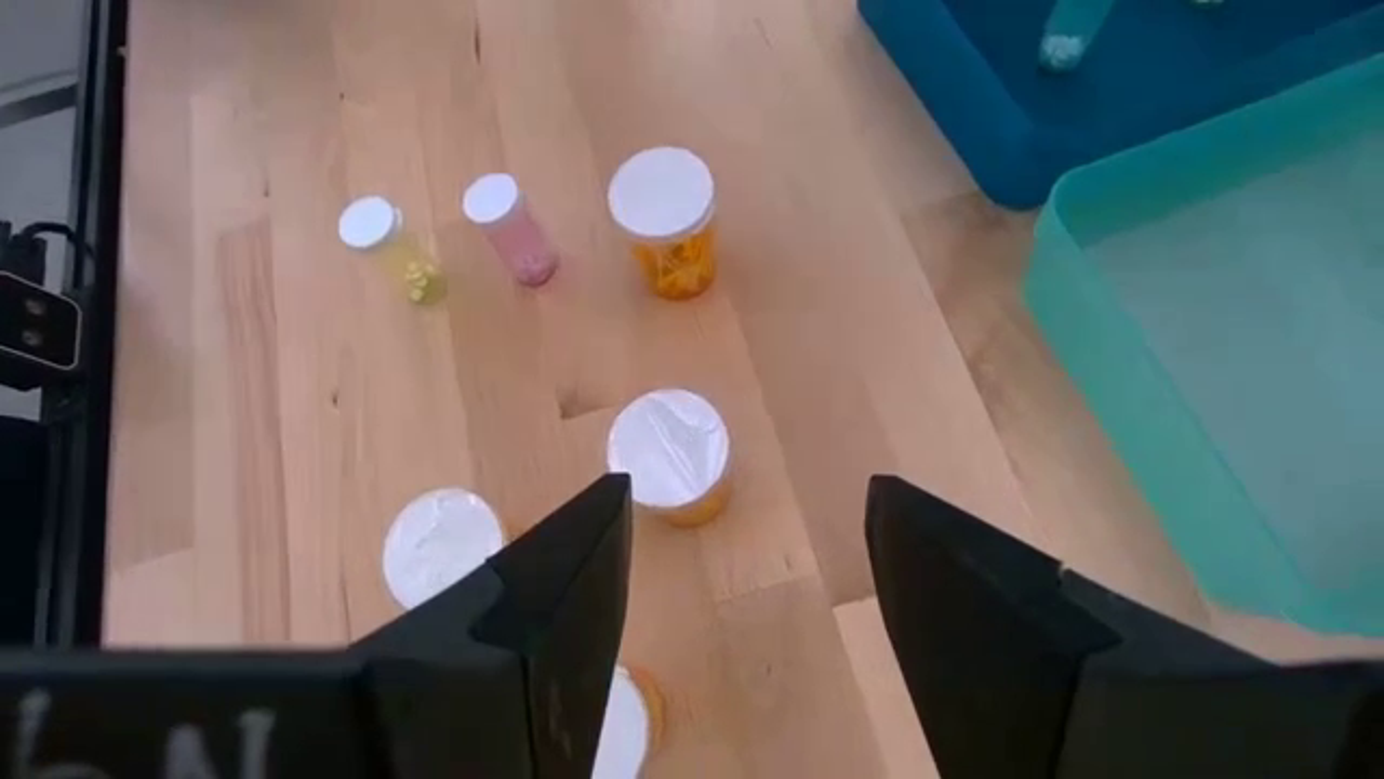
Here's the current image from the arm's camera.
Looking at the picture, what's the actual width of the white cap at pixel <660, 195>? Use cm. About 4.4 centimetres.
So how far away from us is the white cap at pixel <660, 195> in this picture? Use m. I'd say 0.298 metres.
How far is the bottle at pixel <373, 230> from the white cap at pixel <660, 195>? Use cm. I'd say 13.1 centimetres.
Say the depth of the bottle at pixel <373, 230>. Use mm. I'd say 314 millimetres.
